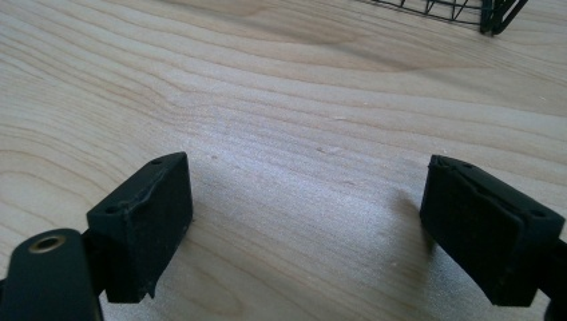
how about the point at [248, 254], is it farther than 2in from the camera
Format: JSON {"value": true}
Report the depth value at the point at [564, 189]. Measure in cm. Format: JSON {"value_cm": 10.6}
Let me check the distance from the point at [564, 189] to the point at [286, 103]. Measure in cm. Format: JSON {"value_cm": 10.9}
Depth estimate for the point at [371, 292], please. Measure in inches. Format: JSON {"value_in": 3.5}
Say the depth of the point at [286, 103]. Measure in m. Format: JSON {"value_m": 0.123}
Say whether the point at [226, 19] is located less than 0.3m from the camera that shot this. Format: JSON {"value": true}
